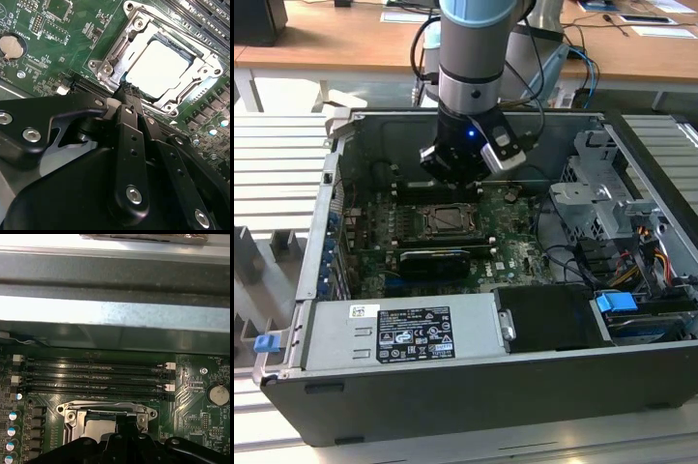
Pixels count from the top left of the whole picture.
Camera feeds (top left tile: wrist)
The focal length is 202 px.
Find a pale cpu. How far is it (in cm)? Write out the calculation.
Location: (157, 68)
Endpoints: (143, 92), (173, 50)
Size in pixels = √((173 − 143)² + (92 − 50)²) = 52 px
Real size ≈ 4.3 cm
Depth = focal length × real size / size in pixels = 202 × 4.3 / 52 = 16.7 cm
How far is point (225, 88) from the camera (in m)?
0.183
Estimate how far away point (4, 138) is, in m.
0.064
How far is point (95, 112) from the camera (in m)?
0.105
